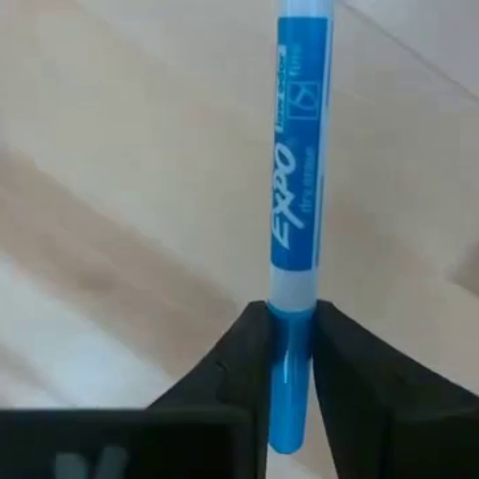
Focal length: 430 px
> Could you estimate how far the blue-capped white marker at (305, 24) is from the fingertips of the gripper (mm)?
66
